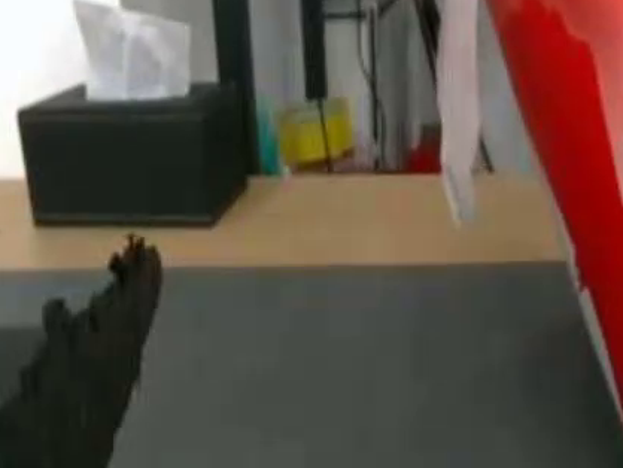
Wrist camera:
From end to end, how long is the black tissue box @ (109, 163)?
22.9 centimetres
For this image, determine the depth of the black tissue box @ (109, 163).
74.4 centimetres
